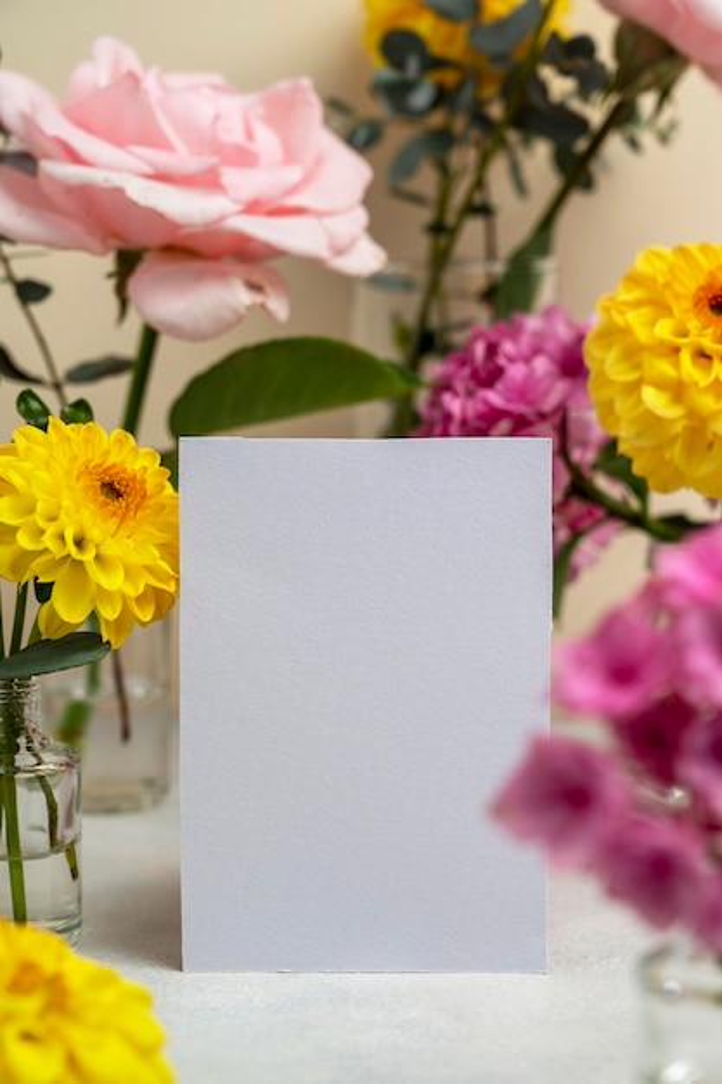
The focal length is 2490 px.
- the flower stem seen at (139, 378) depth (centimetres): 84
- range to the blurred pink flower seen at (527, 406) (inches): 31
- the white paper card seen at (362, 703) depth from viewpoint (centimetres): 69
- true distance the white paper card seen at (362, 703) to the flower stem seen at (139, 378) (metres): 0.19
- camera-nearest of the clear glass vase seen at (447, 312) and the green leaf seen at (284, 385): green leaf
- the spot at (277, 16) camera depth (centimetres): 97
